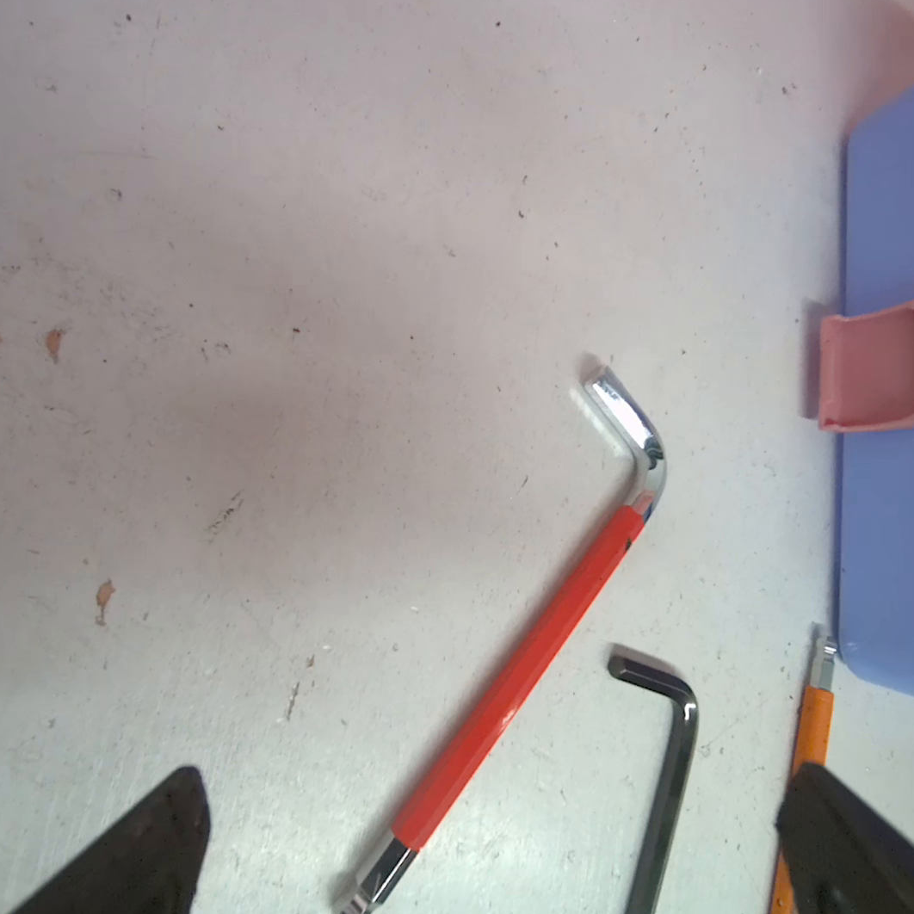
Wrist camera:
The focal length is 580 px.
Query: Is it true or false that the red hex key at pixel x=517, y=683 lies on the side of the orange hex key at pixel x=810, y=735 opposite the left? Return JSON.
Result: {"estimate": "false"}
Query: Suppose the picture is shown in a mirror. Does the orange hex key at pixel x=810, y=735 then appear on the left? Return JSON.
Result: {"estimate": "yes"}
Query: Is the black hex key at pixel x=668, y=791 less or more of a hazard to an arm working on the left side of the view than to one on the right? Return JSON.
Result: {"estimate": "less"}
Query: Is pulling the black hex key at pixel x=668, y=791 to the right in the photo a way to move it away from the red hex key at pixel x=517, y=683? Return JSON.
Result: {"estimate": "yes"}
